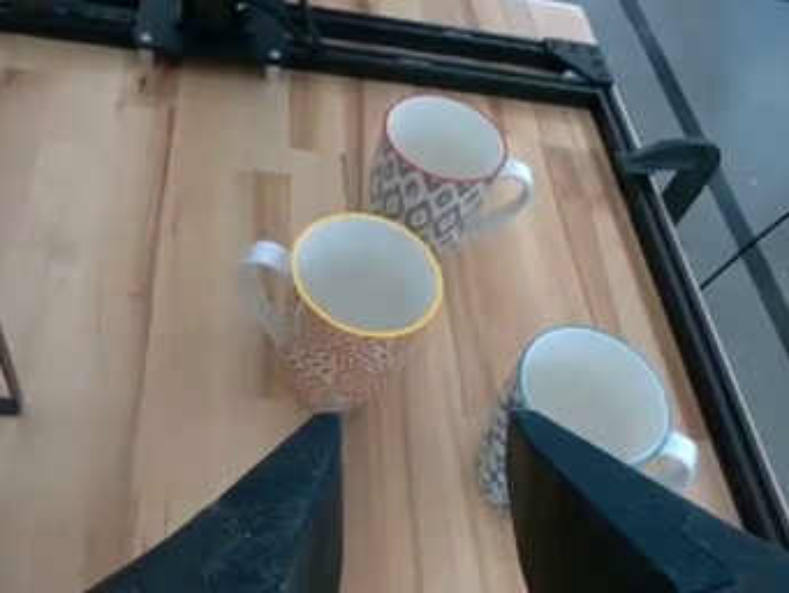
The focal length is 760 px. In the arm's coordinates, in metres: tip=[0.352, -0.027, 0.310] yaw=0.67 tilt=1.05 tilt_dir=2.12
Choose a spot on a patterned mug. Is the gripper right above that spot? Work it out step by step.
Patterned mug: pixel (364, 295)
Where the gripper would land: below the image
Offset right in the image: about 0.039 m
Offset up in the image: about 0.232 m
Image right, in the arm's axes = (cos(yaw), sin(yaw)) = (cos(0.67), sin(0.67)) = (0.784, 0.621)
Image up, in the arm's axes = (-sin(yaw), cos(yaw)) = (-0.621, 0.784)
Move = offset right * image right + offset up * image up = 0.039 * (0.784, 0.621) + 0.232 * (-0.621, 0.784) = (-0.113, 0.206) m
New position = tip + move = (0.352, -0.027) + (-0.113, 0.206) = (0.239, 0.179) m
Distance to move = sqrt((-0.113)^2 + 0.206^2) = 0.235 m
Lined up (within 0.02 m)? 0.235 >= 0.02, so no
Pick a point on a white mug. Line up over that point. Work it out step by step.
White mug: pixel (443, 163)
Where the gripper would land: below the image
Offset right in the image: about 0.090 m
Offset up in the image: about 0.345 m
Image right, in the arm's axes = (cos(yaw), sin(yaw)) = (cos(0.67), sin(0.67)) = (0.784, 0.621)
Image up, in the arm's axes = (-sin(yaw), cos(yaw)) = (-0.621, 0.784)
Move = offset right * image right + offset up * image up = 0.090 * (0.784, 0.621) + 0.345 * (-0.621, 0.784) = (-0.144, 0.326) m
New position = tip + move = (0.352, -0.027) + (-0.144, 0.326) = (0.208, 0.299) m
Distance to move = sqrt((-0.144)^2 + 0.326^2) = 0.356 m
Lined up before the move (within 0.02 m)? 0.356 >= 0.02, so no
